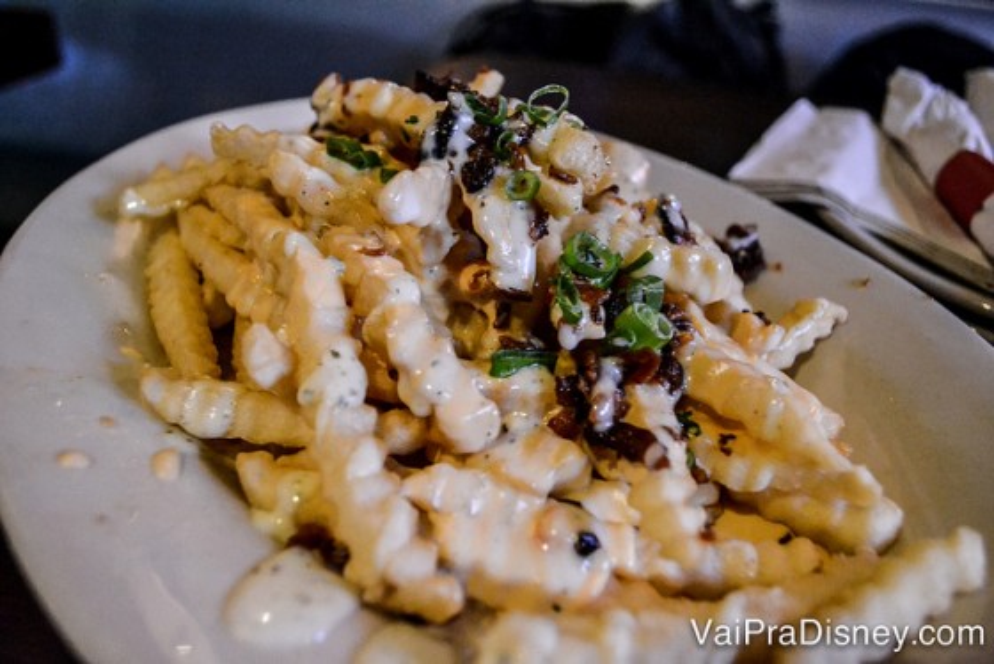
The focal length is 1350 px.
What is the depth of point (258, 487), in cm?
34.2
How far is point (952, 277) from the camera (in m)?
0.521
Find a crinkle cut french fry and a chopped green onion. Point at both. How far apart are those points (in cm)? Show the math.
Crinkle cut french fry: pixel (224, 409), depth ≈ 35.8 cm
Chopped green onion: pixel (519, 361), depth ≈ 37.6 cm
Difference in the image plane ≈ 8.0 cm
Depth difference = 37.6 − 35.8 = 1.8 cm
Total distance = √(difference in the image plane² + depth difference²) = √(8.0² + 1.8²) = 8.2 cm
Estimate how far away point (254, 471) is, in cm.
34.5
